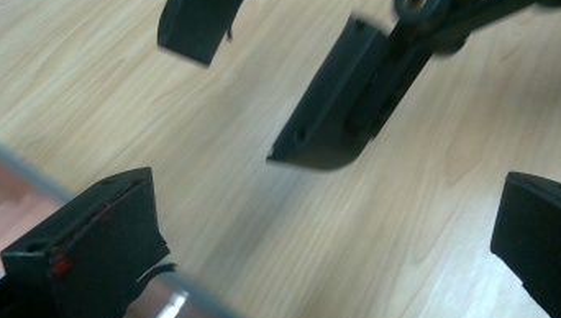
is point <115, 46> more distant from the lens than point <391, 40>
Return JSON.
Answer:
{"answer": true}
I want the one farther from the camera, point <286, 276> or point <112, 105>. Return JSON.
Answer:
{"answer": "point <112, 105>"}
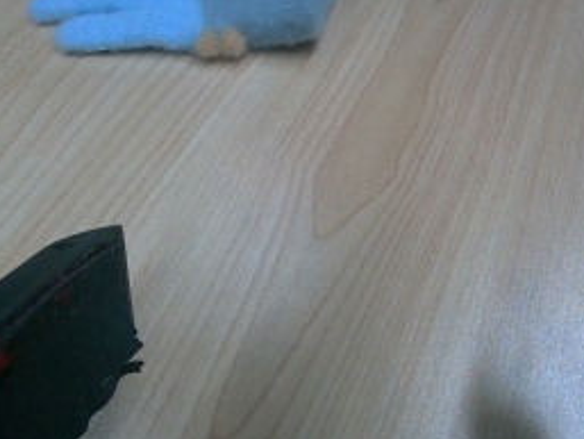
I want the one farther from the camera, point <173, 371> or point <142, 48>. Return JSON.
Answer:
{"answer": "point <142, 48>"}
